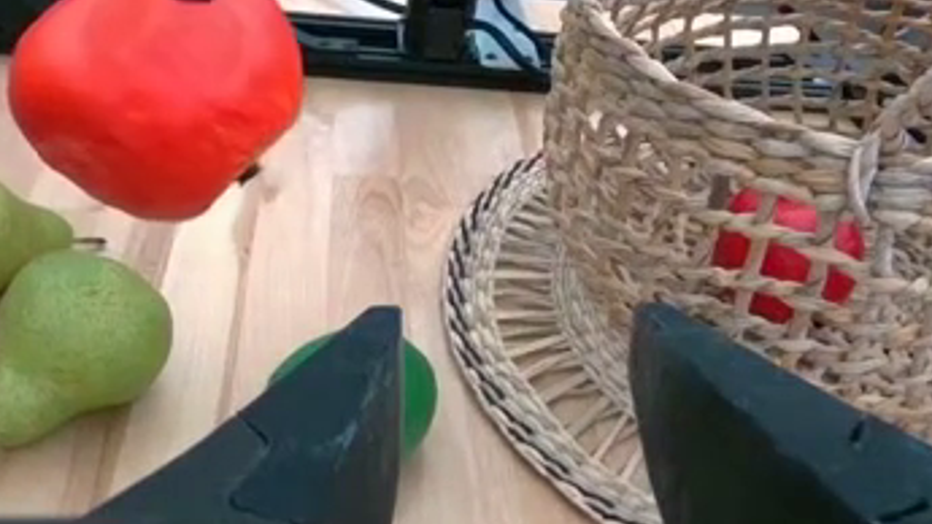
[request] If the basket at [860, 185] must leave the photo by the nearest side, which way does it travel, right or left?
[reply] Right.
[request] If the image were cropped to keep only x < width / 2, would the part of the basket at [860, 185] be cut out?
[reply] Yes.
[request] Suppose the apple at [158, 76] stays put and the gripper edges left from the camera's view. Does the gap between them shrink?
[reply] Yes.
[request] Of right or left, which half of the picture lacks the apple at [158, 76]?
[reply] Right.
